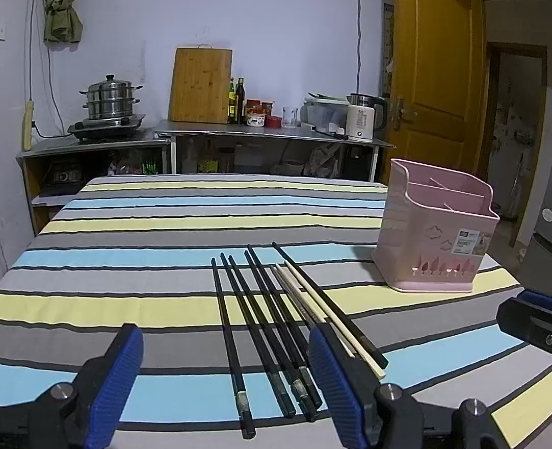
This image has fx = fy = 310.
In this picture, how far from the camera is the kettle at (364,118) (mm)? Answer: 1406 millimeters
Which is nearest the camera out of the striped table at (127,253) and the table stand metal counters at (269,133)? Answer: The striped table
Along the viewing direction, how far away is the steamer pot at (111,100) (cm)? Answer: 120.2 centimeters
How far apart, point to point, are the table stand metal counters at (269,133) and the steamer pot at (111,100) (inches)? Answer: 28.8 inches
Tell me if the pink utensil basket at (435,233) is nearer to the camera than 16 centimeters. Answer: No
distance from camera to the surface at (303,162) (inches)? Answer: 69.4 inches
